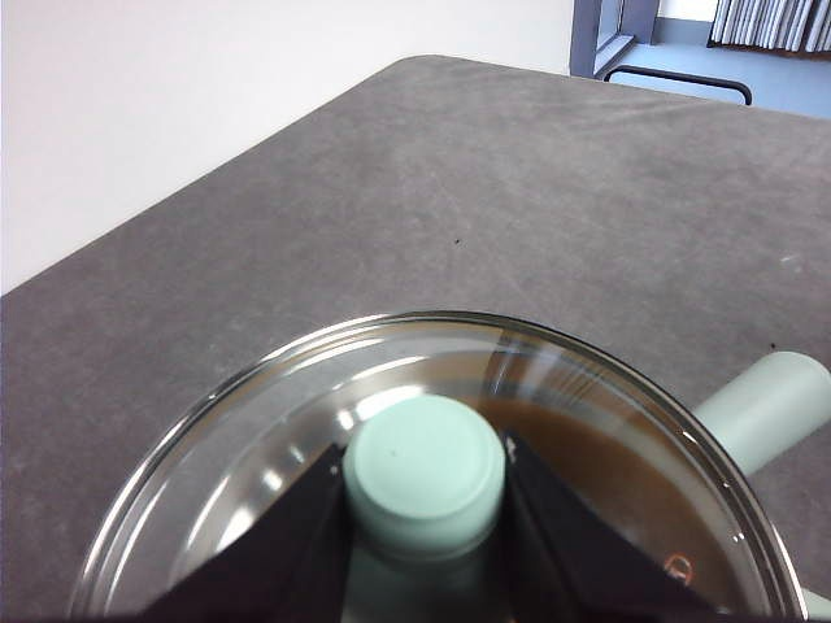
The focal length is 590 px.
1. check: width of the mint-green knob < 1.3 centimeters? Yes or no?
No.
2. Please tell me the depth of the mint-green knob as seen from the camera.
10.0 centimeters.
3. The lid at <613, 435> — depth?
16.2 centimeters.
